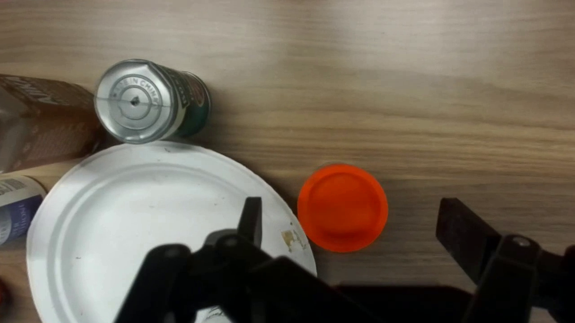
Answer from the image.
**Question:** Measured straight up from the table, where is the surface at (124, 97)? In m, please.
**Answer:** 0.064 m

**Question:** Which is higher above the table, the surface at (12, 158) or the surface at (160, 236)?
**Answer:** The surface at (12, 158)

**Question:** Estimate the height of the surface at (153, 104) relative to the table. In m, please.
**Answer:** 0.064 m

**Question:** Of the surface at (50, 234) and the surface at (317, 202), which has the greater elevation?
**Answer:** The surface at (317, 202)

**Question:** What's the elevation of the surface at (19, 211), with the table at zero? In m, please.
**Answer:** 0.031 m

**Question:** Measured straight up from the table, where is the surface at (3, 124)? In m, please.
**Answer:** 0.086 m

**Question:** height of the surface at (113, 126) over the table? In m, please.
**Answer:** 0.065 m

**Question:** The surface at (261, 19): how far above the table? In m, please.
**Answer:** 0.000 m

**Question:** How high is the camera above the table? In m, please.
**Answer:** 0.235 m

